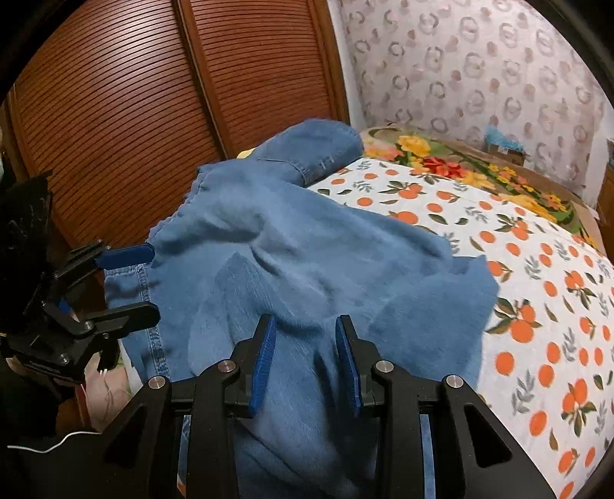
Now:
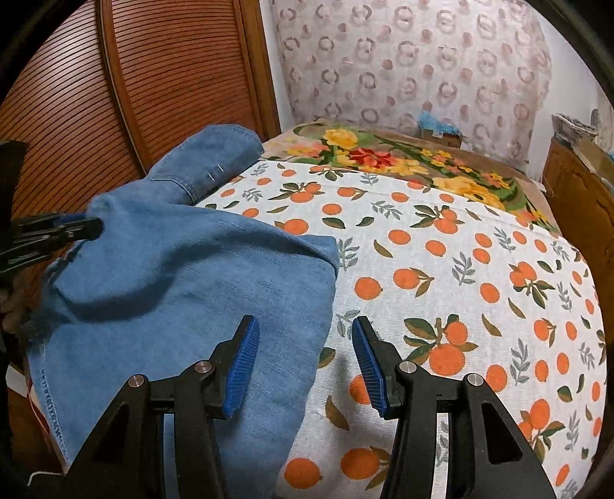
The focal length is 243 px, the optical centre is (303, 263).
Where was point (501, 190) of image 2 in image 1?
[559, 212]
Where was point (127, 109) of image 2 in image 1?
[211, 94]
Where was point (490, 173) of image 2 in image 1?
[549, 195]
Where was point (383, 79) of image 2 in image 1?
[452, 90]
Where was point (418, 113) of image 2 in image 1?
[485, 127]
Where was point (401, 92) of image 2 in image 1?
[470, 104]
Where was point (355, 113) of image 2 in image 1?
[425, 121]
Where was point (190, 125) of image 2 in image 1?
[272, 117]
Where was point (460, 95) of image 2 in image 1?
[524, 111]
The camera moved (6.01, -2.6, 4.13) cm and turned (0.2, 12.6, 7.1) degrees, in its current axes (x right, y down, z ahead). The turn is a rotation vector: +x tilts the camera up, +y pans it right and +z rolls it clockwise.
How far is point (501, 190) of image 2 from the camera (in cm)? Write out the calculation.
Match in image 1: (559, 212)
Lens distortion: too large to triangulate
Estimated depth ≈ 75.5 cm
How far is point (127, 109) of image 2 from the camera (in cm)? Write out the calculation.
Match in image 1: (211, 94)
Lens distortion: too large to triangulate
Estimated depth ≈ 52.0 cm
